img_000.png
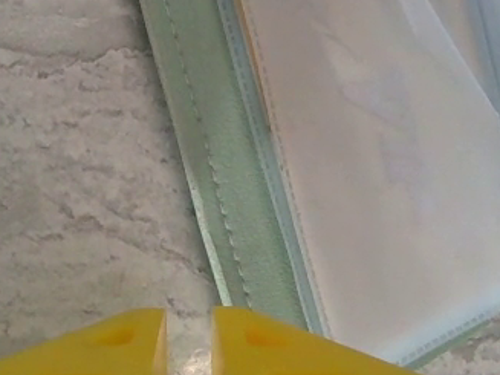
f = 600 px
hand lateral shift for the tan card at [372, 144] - 3.9 cm to the right.
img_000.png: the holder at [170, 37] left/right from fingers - 0.4 cm to the left.
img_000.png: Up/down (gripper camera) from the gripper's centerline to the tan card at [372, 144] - Up.
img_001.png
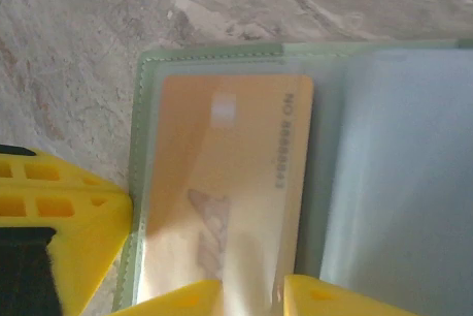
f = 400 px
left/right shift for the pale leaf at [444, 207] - 4.4 cm to the right.
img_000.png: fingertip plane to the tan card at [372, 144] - 4.4 cm.
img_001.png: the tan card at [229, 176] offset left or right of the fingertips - 0.7 cm to the left.
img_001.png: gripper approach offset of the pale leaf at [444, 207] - 0.8 cm.
